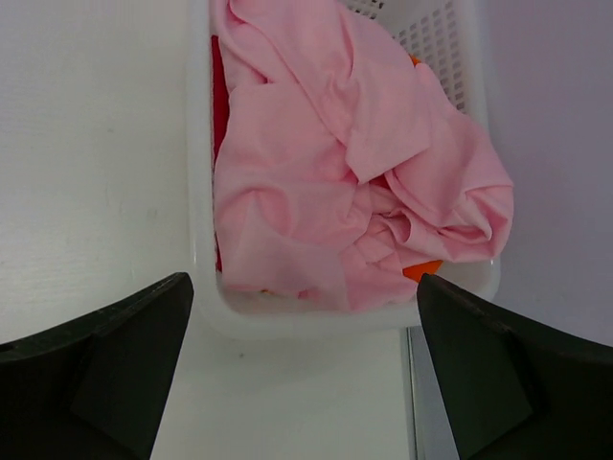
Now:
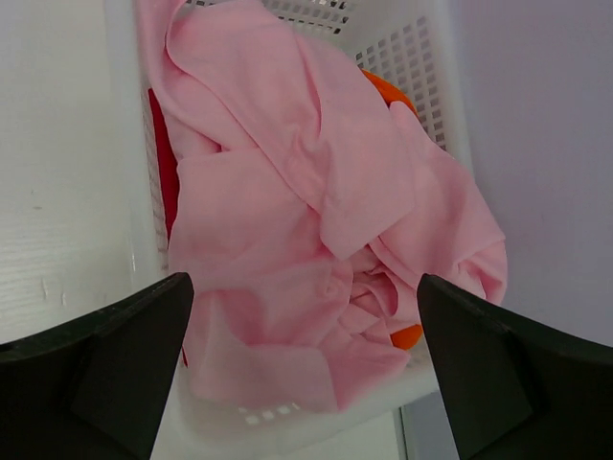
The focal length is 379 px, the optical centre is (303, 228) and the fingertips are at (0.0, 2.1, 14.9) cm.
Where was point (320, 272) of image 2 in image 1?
[343, 193]
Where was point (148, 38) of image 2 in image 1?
out of view
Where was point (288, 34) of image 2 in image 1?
[331, 1]
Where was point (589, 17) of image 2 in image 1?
out of view
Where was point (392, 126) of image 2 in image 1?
[414, 76]
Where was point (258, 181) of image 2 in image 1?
[295, 110]
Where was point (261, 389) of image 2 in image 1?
[286, 273]
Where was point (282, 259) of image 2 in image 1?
[311, 176]
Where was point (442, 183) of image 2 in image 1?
[457, 135]
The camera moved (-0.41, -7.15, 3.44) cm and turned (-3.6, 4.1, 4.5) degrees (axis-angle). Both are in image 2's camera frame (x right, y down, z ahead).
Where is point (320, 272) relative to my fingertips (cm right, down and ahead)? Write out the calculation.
Match in image 1: (343, 193)
Lens distortion: small
Without the rotation = (343, 193) rotated by (3.6, -4.1, -4.5) degrees = (312, 167)
Parallax in y = 167 − 272 = -105 px
Pixels from centre = 167 − 228 = -61 px
Depth = (focal length × move down − pixels from centre × move ahead) ÷ parallax = (379 × (-7.15) − (-61) × 3.44) ÷ (-105) = (-2709.85 − (-209.84)) ÷ (-105) = -2500.01 ÷ (-105) = 23.8 cm
Right of the camera = (x − centre x) × depth ÷ focal length = (320 − 303) × 23.8 ÷ 379 = 1.1 cm
Down from the camera = (y − centre y) × depth ÷ focal length = (272 − 228) × 23.8 ÷ 379 = 2.8 cm
Offset = (right, down, depth) − fingertips = (1.1, 2.8, 23.8) − (0.0, 2.1, 14.9) = (1.1, 0.7, 8.9) cm
Between the fingers? no
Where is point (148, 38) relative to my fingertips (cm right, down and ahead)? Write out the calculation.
Match in image 1: out of view, so can't triangulate
Depth ≈ 21.6 cm
Right of the camera ≈ -8.9 cm
Down from the camera ≈ -11.0 cm
Offset = (right, down, depth) − fingertips = (-8.9, -11.0, 21.6) − (0.0, 2.1, 14.9) = (-8.9, -13.1, 6.7) cm
Between the fingers? no
